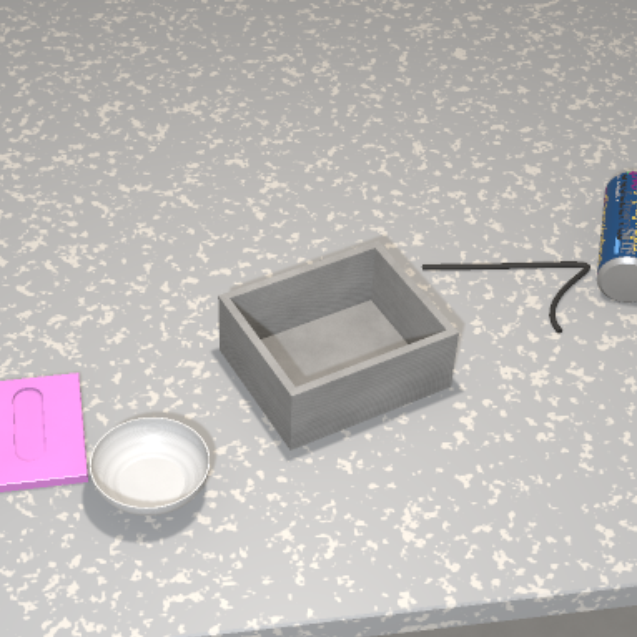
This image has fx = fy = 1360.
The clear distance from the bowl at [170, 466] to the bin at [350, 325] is 6.8 centimeters.
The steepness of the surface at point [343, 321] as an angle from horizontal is 0°.
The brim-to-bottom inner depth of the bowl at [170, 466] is 2.6 centimeters.
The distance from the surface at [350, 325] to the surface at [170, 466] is 22.2 centimeters.
